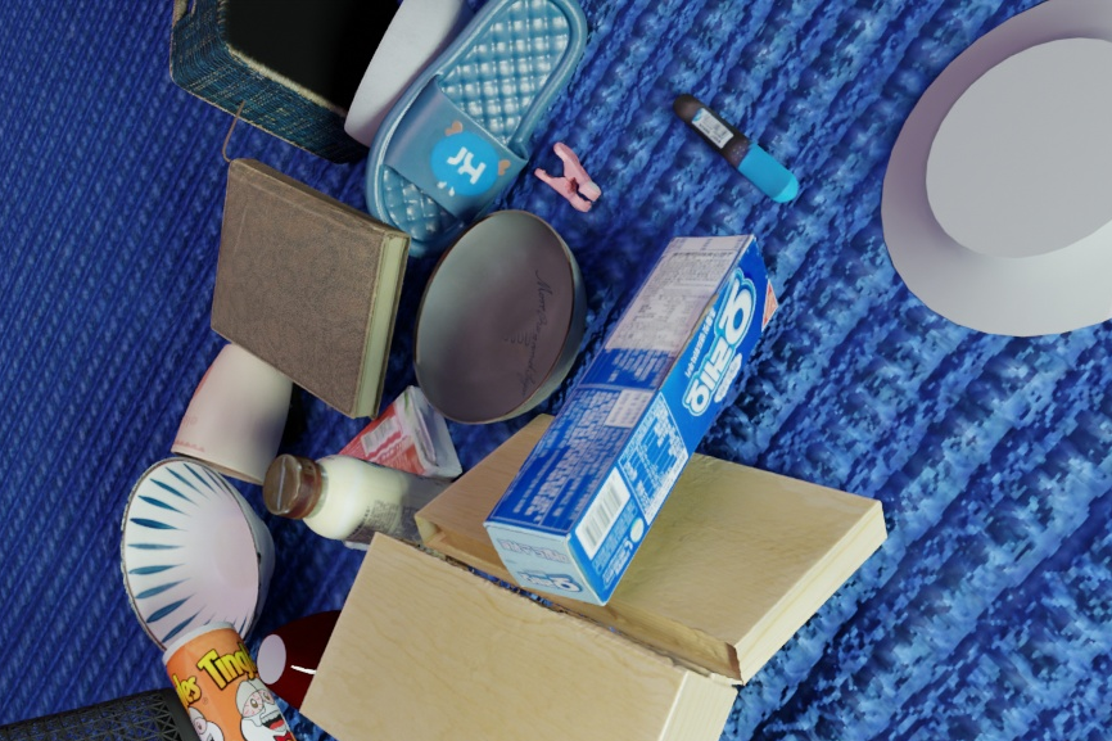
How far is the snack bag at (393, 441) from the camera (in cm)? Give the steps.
Opposite edges: (343, 454), (416, 387)
Actual span ~ 7.5 cm
Span in pixels = sqrt((416 - 343)**2 + (454 - 387)**2) = 99 px
Focal length ~ 1180 px
Distance from the camera = focal length * actual span / span in pixels = 1180 * 7.5 / 99 = 89.4 cm
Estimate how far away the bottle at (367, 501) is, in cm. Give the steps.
Opposite edges: (262, 484), (415, 522)
Actual span ~ 10.6 cm
Span in pixels = sqrt((415 - 262)**2 + (522 - 484)**2) = 158 px
Distance from the camera = focal length * actual span / span in pixels = 1180 * 10.6 / 158 = 79.2 cm
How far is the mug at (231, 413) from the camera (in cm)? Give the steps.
Opposite edges: (259, 358), (214, 469)
Actual span ~ 10.3 cm
Span in pixels = sqrt((259 - 214)**2 + (469 - 358)**2) = 120 px
Distance from the camera = focal length * actual span / span in pixels = 1180 * 10.3 / 120 = 101.3 cm
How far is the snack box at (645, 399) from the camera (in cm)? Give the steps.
Opposite edges: (739, 235), (529, 590)
Actual span ~ 22.0 cm
Span in pixels = sqrt((739 - 529)**2 + (590 - 235)**2) = 412 px
Distance from the camera = focal length * actual span / span in pixels = 1180 * 22.0 / 412 = 63.0 cm
